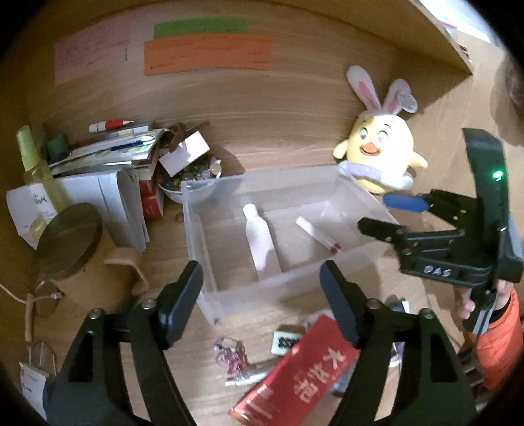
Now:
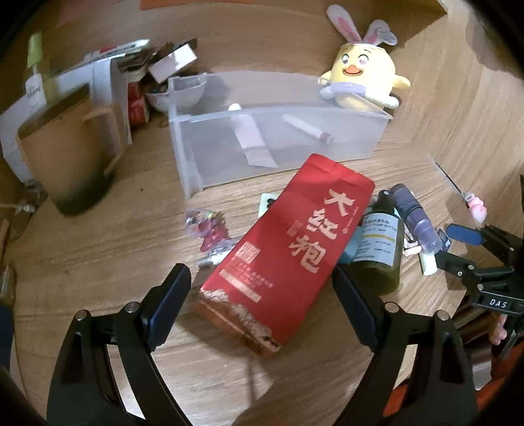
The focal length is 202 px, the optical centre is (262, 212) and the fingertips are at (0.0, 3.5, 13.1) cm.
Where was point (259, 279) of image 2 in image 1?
[271, 407]
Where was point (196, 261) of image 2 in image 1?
[224, 381]
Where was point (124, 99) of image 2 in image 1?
[138, 201]
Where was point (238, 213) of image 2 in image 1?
[255, 341]
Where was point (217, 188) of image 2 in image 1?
[236, 316]
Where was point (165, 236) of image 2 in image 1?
[196, 358]
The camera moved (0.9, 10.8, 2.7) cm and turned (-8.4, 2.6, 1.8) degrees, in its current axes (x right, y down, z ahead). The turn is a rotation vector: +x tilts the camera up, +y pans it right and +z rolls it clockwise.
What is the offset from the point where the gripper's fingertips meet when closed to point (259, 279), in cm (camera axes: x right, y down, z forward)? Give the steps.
Match in image 1: (271, 407)
Lens distortion: too large to triangulate
Estimated depth ~ 10.2 cm
Right of the camera ~ -0.1 cm
Down from the camera ~ 3.6 cm
From the fingertips = (right, down, depth) - fingertips = (-0.1, 3.6, 10.2) - (0.0, 3.5, 13.1) = (-0.1, 0.1, -2.9) cm
Is that point where the fingertips would close? maybe
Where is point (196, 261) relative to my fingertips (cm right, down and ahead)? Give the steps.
Match in image 1: (224, 381)
Lens distortion: too large to triangulate
Estimated depth ~ 13.8 cm
Right of the camera ~ -4.7 cm
Down from the camera ~ 3.6 cm
From the fingertips = (right, down, depth) - fingertips = (-4.7, 3.6, 13.8) - (0.0, 3.5, 13.1) = (-4.7, 0.1, 0.7) cm
Is that point where the fingertips would close? maybe
